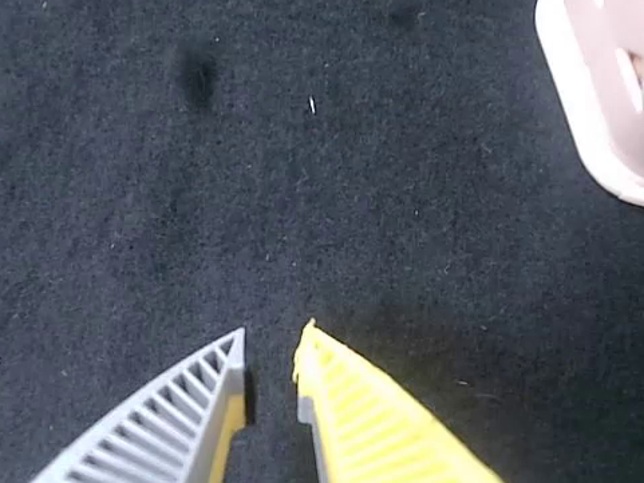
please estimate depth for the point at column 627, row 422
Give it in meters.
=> 0.141 m
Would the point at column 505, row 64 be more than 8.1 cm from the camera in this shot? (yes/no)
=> Yes
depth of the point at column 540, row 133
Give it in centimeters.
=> 16.3 cm
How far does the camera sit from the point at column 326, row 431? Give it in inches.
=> 4.3 in
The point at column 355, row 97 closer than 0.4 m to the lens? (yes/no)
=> Yes
